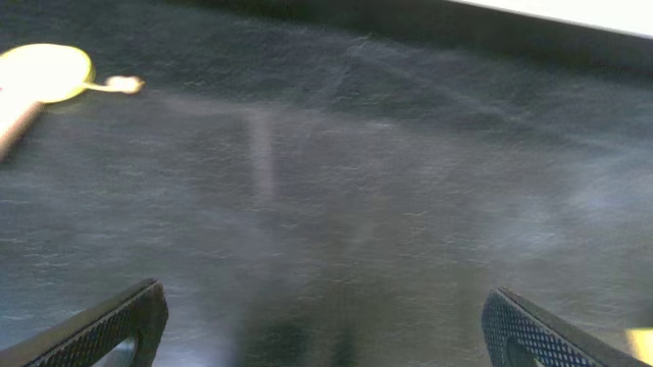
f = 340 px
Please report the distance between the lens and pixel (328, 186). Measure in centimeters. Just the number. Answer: 23
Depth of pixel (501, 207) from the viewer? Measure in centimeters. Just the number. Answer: 24
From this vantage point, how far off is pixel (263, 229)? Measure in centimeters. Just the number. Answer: 21
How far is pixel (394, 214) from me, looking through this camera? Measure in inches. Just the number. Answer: 9
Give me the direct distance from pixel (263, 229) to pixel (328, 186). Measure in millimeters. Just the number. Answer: 53
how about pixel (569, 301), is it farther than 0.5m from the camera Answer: No.
